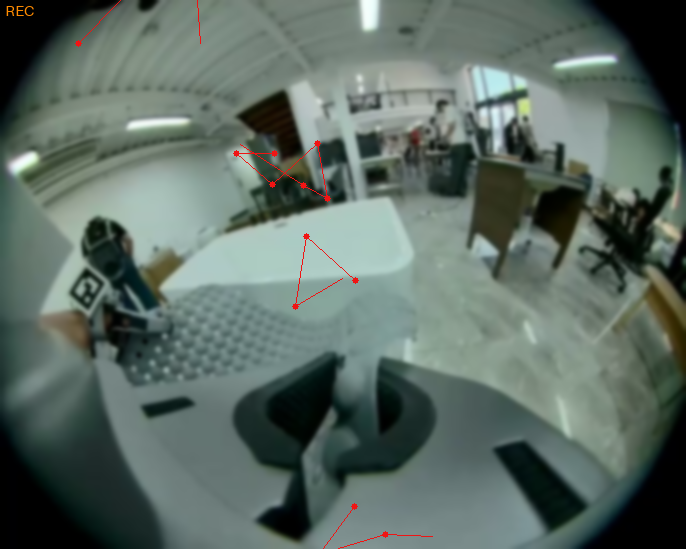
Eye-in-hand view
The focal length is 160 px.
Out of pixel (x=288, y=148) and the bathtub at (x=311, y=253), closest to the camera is the bathtub at (x=311, y=253).
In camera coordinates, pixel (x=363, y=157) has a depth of 2.7 m.
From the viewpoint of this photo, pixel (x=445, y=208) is 2.0 m away.
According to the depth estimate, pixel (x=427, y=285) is 1.0 m from the camera.
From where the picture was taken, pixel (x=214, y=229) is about 2.9 m away.
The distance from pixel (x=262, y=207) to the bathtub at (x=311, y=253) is 3.0 m.
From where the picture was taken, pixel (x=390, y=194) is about 3.0 m away.
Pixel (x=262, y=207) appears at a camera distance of 3.3 m.
